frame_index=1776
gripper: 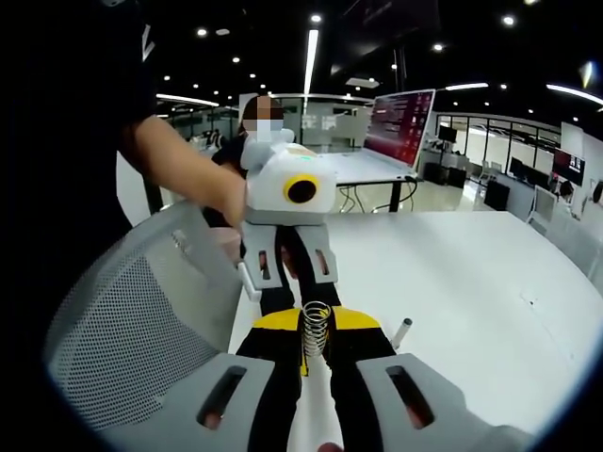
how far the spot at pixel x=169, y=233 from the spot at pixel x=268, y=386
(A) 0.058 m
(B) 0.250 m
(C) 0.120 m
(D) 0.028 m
(B)
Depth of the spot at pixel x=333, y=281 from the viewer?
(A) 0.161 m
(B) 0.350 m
(A)
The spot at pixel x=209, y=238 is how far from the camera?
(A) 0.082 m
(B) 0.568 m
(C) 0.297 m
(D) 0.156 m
(C)
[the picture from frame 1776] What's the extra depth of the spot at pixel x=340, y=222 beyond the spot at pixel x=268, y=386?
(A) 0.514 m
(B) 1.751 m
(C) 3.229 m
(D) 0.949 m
(A)
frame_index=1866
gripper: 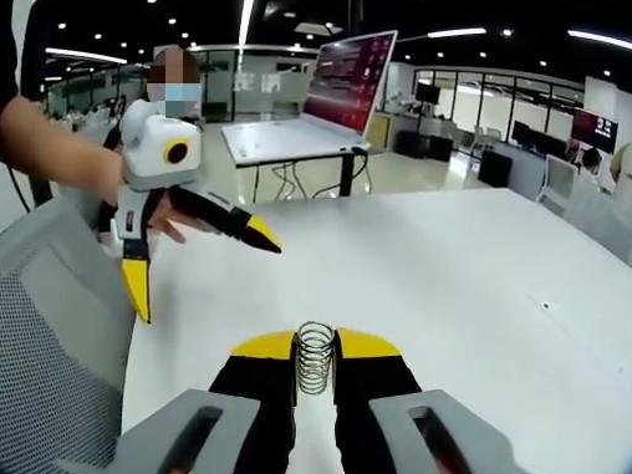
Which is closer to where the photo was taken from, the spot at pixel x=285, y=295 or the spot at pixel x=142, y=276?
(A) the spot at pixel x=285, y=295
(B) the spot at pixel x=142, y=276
(B)
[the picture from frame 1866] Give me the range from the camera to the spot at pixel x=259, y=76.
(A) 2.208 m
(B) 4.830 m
(B)
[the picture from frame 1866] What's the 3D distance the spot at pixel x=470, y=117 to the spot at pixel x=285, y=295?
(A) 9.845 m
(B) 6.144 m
(B)
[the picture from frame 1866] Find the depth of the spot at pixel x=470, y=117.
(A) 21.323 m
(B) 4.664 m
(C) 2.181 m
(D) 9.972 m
(B)
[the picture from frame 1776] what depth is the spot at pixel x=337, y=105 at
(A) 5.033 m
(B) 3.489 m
(A)
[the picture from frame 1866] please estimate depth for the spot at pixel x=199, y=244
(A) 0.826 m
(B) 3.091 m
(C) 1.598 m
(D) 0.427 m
(D)
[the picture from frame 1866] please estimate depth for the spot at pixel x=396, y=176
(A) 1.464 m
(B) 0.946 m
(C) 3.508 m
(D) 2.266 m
(C)
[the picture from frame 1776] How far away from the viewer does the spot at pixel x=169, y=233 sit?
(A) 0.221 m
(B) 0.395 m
(A)
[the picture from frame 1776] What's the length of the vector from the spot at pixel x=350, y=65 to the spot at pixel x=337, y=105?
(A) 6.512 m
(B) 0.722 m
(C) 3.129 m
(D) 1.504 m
(D)
